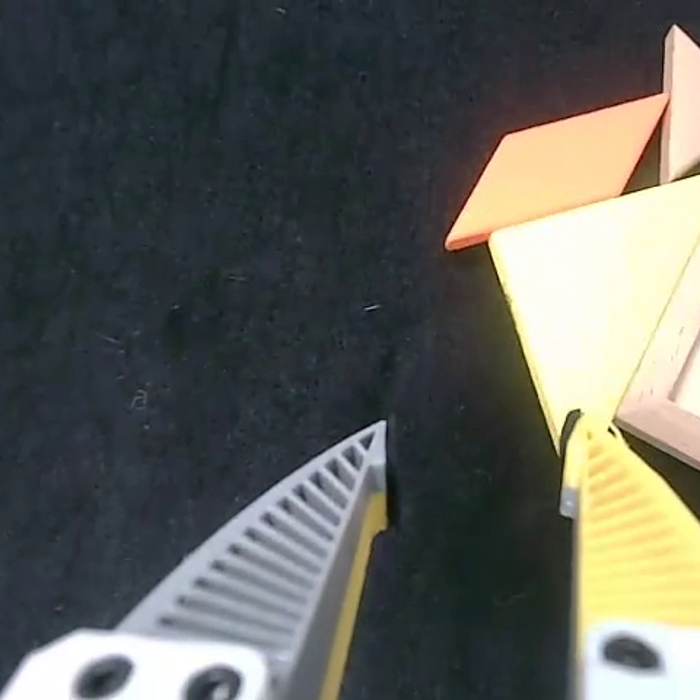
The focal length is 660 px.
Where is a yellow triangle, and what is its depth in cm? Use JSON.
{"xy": [605, 290], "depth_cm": 17.4}
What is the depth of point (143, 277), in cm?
17.6
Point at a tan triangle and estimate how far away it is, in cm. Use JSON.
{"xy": [699, 104], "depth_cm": 18.3}
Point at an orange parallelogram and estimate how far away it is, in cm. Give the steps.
Location: (562, 168)
Endpoints: (541, 126), (569, 209)
Apparent span = √((569 − 541)² + (209 − 126)²) = 88 px
Physical span ≈ 2.5 cm
Depth = focal length × physical span / apparent span = 660 × 2.5 / 88 = 18.8 cm
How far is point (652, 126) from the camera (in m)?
0.184
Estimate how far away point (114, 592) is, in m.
0.160
